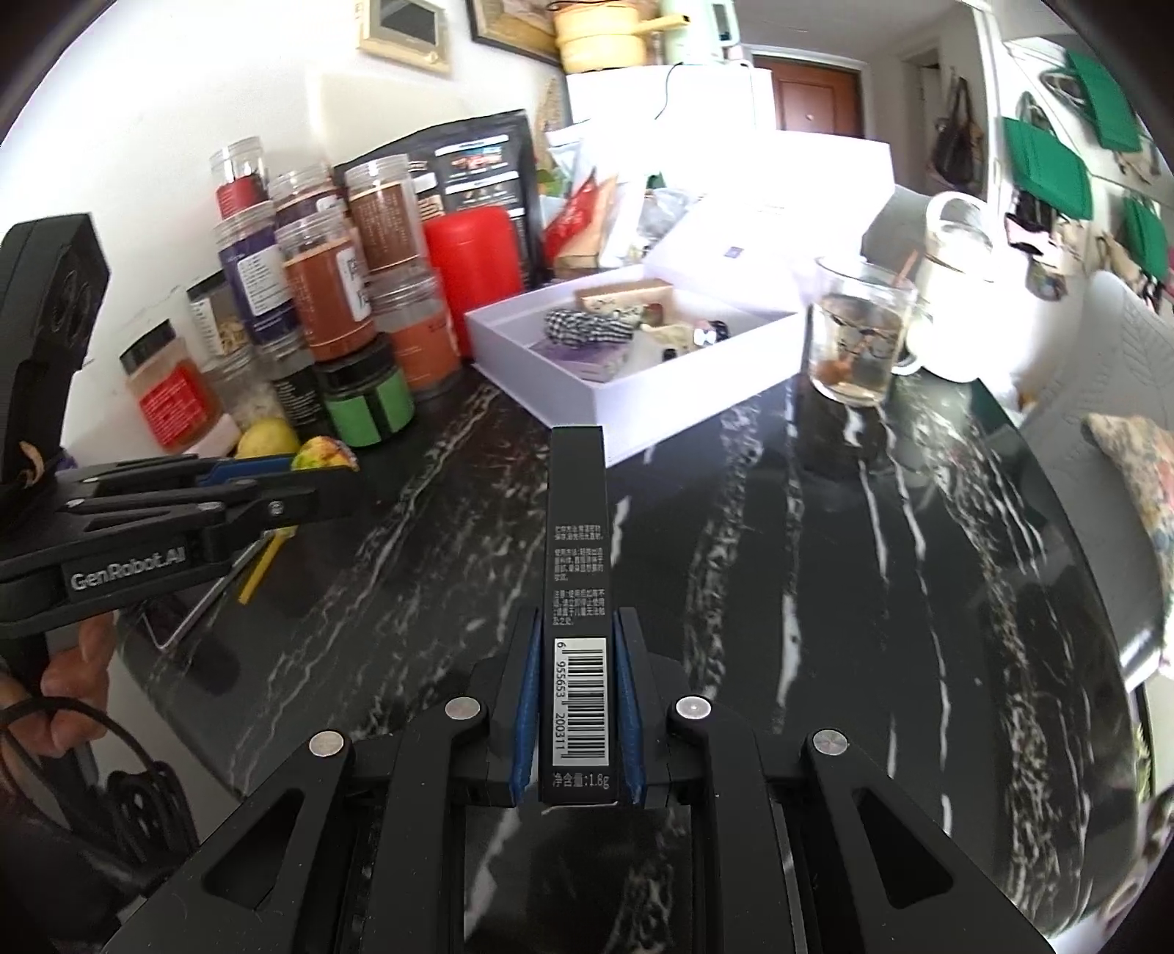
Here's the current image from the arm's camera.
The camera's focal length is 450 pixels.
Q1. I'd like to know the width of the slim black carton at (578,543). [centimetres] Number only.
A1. 1.7

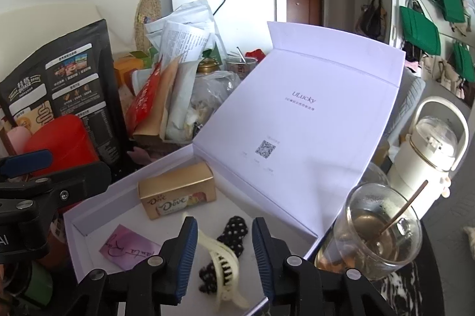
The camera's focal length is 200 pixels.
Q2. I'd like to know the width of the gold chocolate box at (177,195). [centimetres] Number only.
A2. 5.5

